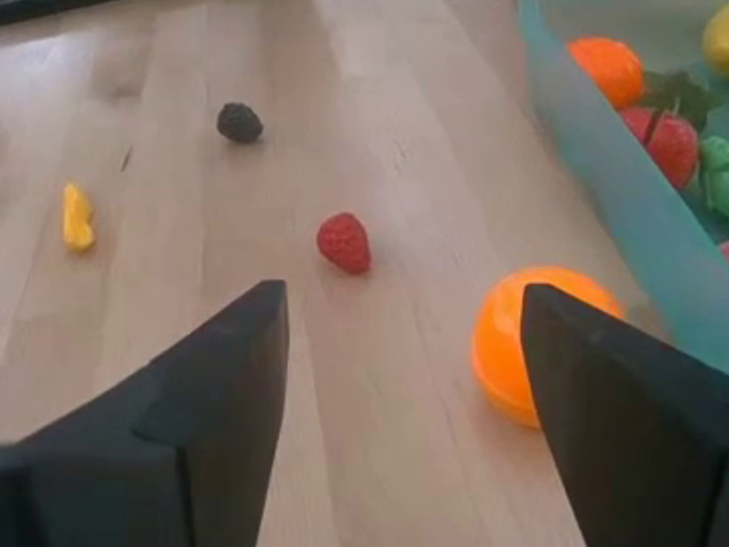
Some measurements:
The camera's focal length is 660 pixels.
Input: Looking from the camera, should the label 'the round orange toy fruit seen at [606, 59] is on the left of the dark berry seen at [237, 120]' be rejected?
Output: yes
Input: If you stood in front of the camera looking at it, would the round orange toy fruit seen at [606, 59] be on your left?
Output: yes
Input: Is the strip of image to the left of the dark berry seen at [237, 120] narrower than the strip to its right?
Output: yes
